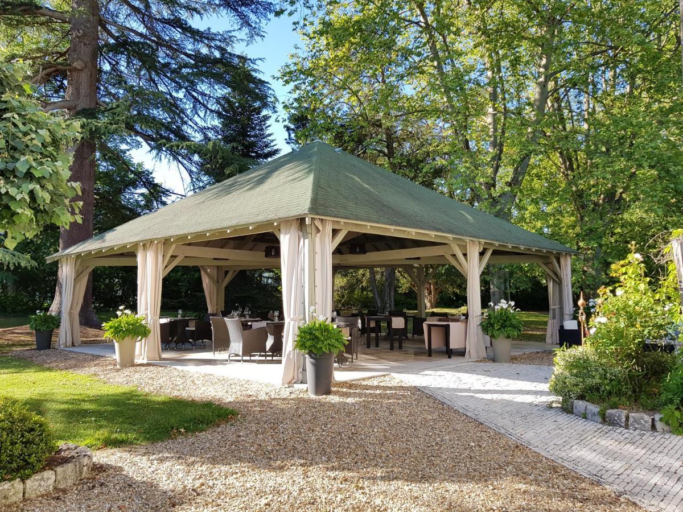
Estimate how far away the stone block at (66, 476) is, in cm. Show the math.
Edges: (65, 463), (65, 487)
Real size ≈ 17.4 cm
Size in the image = 487 - 463 = 24 px
Focal length ≈ 470 px
Distance = focal length · real size / size in the image = 470 · 17.4 / 24 = 340.7 cm
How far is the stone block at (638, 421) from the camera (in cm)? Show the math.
Edges: (628, 421), (652, 421)
Real size ≈ 24.1 cm
Size in the image = 652 - 628 = 24 px
Distance = focal length · real size / size in the image = 470 · 24.1 / 24 = 472.0 cm
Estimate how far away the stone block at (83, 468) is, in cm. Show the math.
Edges: (82, 455), (82, 479)
Real size ≈ 17.6 cm
Size in the image = 479 - 455 = 24 px
Distance = focal length · real size / size in the image = 470 · 17.6 / 24 = 344.7 cm
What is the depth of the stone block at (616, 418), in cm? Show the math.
Edges: (604, 418), (627, 418)
Real size ≈ 23.3 cm
Size in the image = 627 - 604 = 23 px
Distance = focal length · real size / size in the image = 470 · 23.3 / 23 = 476.1 cm
